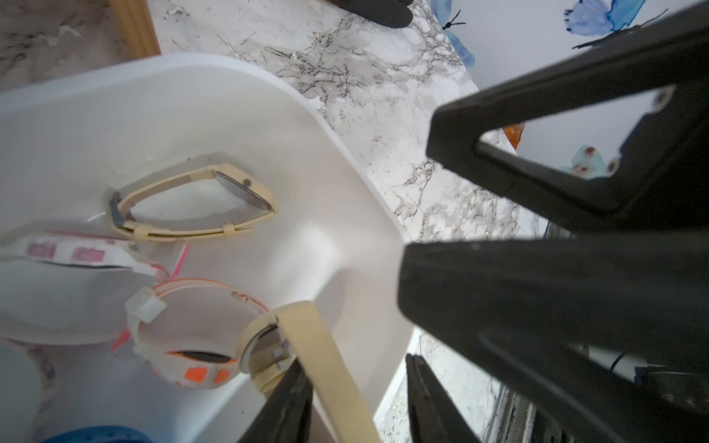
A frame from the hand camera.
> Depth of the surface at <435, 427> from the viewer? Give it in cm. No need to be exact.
It's about 6 centimetres away.
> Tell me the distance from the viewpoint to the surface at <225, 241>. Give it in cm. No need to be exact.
That's 15 centimetres.
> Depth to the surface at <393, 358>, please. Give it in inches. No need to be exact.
Depth: 5 inches.
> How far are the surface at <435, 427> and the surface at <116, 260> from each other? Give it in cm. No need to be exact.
13 centimetres or so.
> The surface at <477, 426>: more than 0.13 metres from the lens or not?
Yes.
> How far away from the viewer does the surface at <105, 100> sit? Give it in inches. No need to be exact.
Looks like 3 inches.
